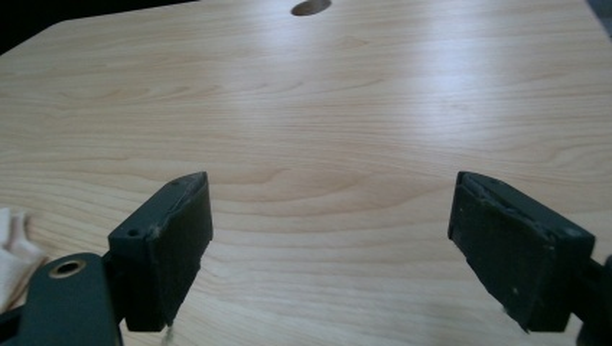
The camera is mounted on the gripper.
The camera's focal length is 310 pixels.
How far does the camera sit from point 149,316 in m? Just the number.
Answer:
0.068
For the log: distance between point 149,316 and point 453,251 in m? Just the number.
Answer:
0.125
which of point 210,281 and point 520,193 does the camera see from farther away
Answer:
point 210,281
Which is the more faraway one, point 453,251 or point 410,203?
Answer:
point 410,203
